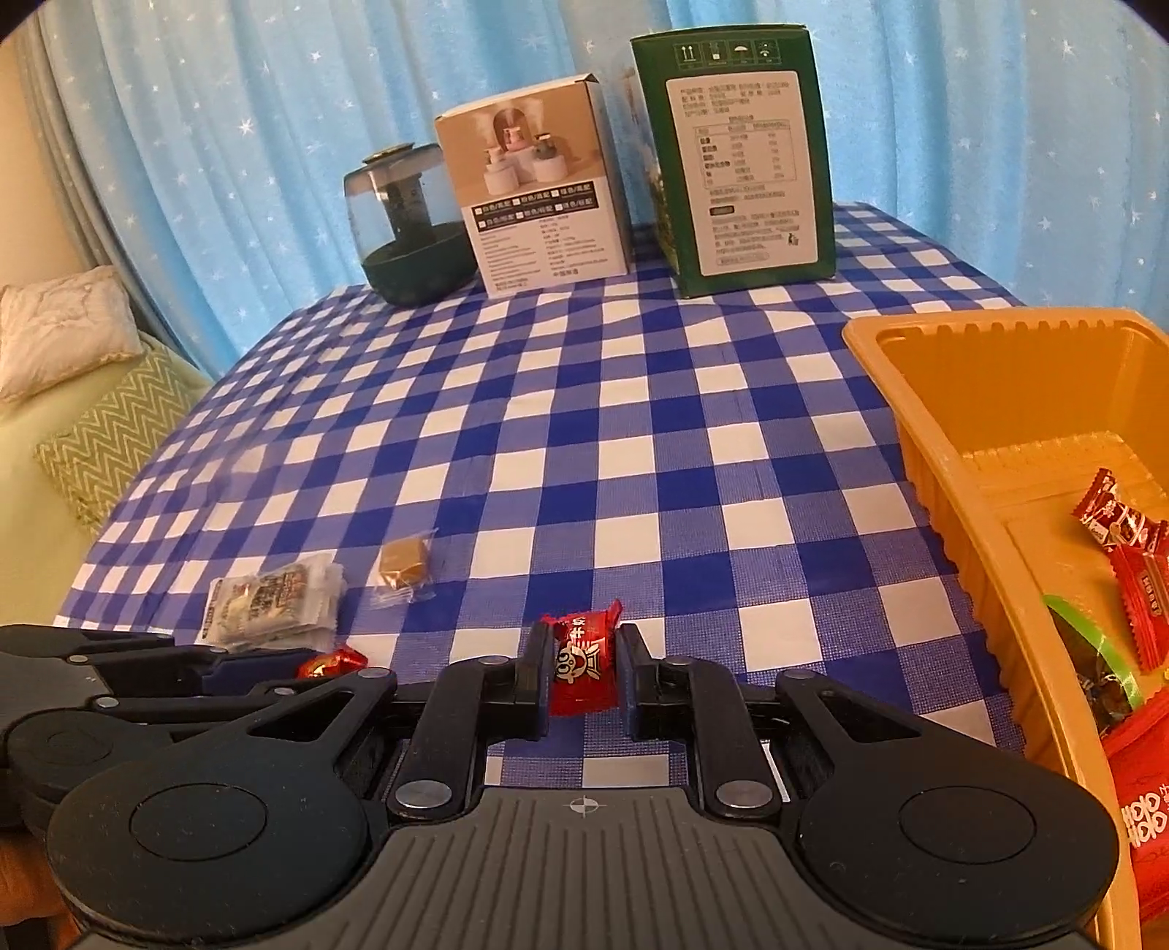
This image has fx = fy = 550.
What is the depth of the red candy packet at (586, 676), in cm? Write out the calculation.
Real size ≈ 2.6 cm
Endpoints: (582, 612), (589, 712)
Size in the image = sqrt((589 - 582)^2 + (712 - 612)^2) = 100 px
Distance = focal length * real size / size in the image = 550 * 2.6 / 100 = 14.3 cm
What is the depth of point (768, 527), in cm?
21.9
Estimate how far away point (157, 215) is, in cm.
85.1
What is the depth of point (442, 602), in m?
0.229
